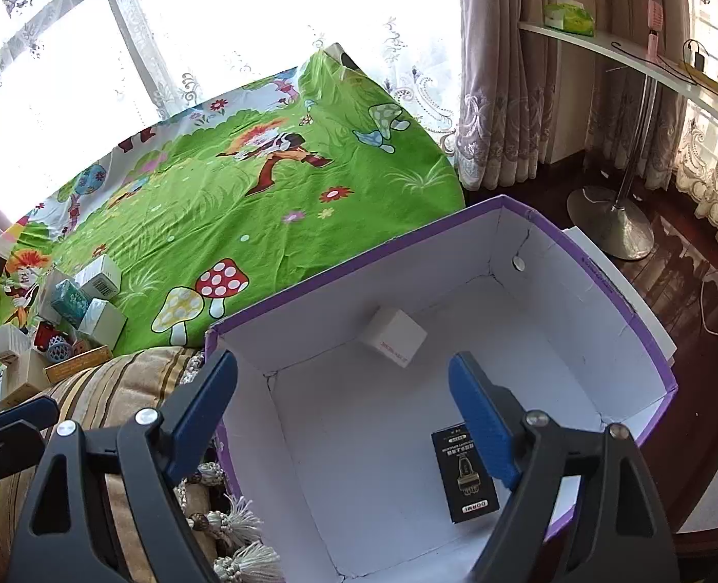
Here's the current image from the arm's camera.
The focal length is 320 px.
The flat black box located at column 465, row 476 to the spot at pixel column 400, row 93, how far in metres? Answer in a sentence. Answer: distance from the flat black box located at column 465, row 476 to the spot at pixel column 400, row 93 is roughly 1.007 metres
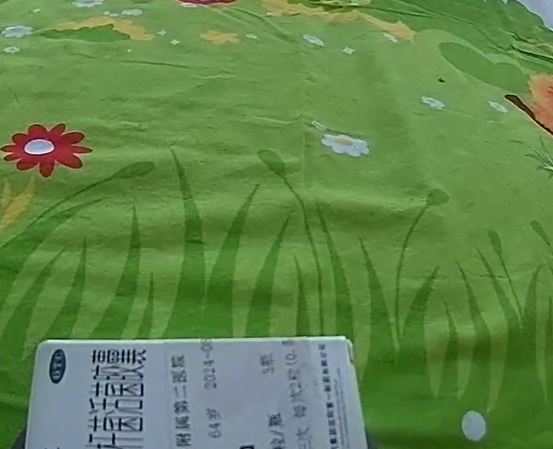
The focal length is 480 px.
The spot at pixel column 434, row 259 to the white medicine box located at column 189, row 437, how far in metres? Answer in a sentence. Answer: distance from the spot at pixel column 434, row 259 to the white medicine box located at column 189, row 437 is roughly 0.120 metres
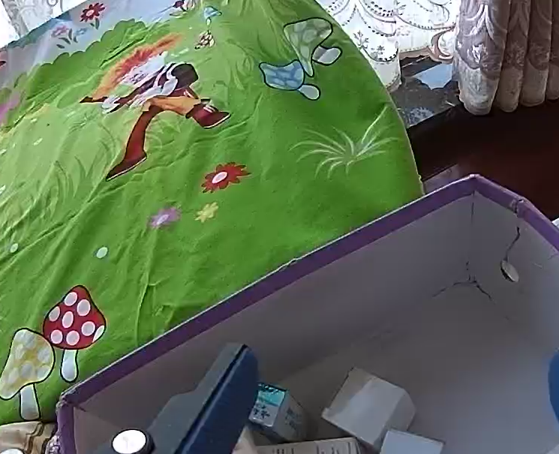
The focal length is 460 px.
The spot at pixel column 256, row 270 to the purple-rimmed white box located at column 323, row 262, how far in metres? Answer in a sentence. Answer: distance from the spot at pixel column 256, row 270 to the purple-rimmed white box located at column 323, row 262 is roughly 0.040 metres
